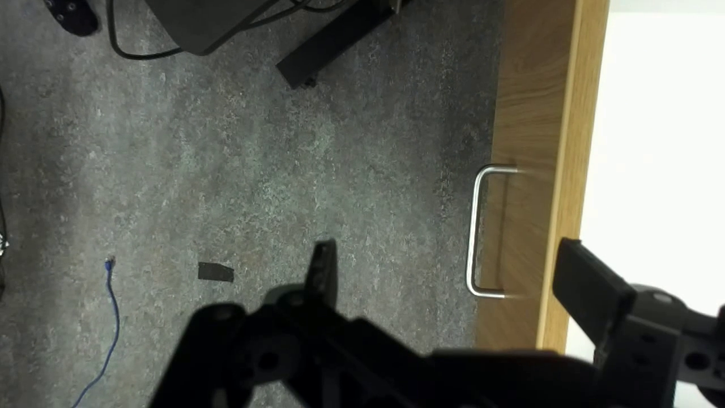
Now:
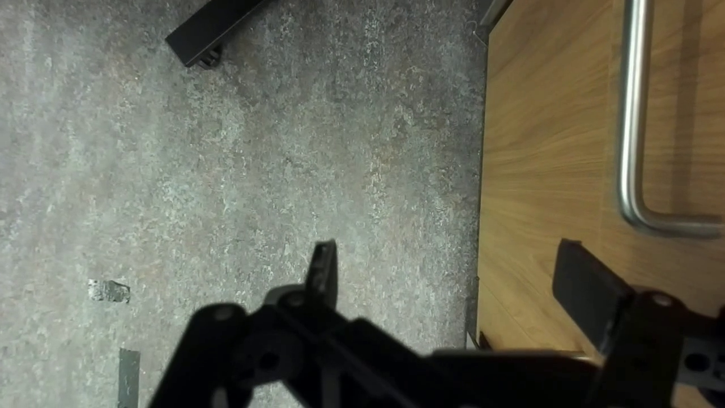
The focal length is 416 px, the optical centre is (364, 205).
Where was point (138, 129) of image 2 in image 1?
[242, 137]
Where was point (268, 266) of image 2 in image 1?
[352, 254]
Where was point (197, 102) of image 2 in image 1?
[294, 116]
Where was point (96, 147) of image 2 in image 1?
[205, 152]
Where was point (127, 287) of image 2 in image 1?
[231, 269]
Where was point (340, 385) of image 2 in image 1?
on the gripper
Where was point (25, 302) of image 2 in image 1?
[143, 280]
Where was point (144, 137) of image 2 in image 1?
[247, 144]
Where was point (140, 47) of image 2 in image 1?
[245, 67]
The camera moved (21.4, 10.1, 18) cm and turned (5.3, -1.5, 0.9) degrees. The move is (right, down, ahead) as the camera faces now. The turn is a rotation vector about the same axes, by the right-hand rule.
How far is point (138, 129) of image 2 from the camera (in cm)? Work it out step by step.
In image 1: (242, 137)
Lens distortion: small
Corrected for the turn = (242, 137) rotated by (-5.3, 1.5, -0.9) degrees = (254, 178)
Disparity in x = 254 - 138 = 116 px
Pixels from centre = 254 - 364 = -110 px
Depth = (focal length · move right - pixels from centre · move ahead) / disparity = (416 · 21.4 - (-110) · 18) / 116 = (8902.4 - (-1980)) / 116 = 10882.4 / 116 = 93.8 cm
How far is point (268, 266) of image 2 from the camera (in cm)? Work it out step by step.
In image 1: (352, 254)
Lens distortion: small
Corrected for the turn = (352, 254) rotated by (-5.3, 1.5, -0.9) degrees = (364, 294)
Disparity in x = 364 - 268 = 96 px
Pixels from centre = 364 - 364 = 0 px
Depth = (focal length · move right - pixels from centre · move ahead) / disparity = (416 · 21.4 - 0 · 18) / 96 = (8902.4 - 0) / 96 = 8902.4 / 96 = 92.7 cm
